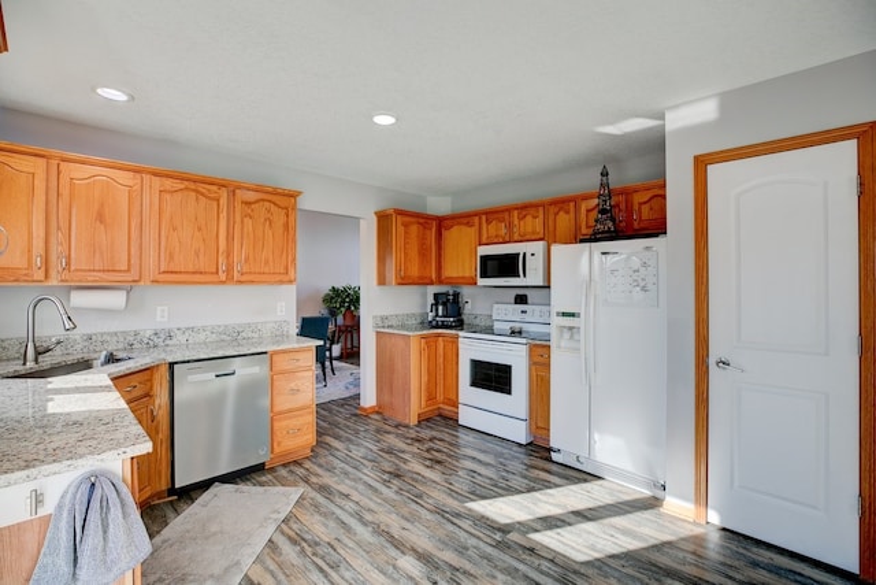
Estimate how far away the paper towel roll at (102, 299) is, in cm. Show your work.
Endpoints: (69, 299), (128, 299)
Real size: about 40.6 cm
Apparent size = 128 - 69 = 59 px
Focal length: about 410 px
Distance from the camera = focal length * real size / apparent size = 410 * 40.6 / 59 = 282.1 cm
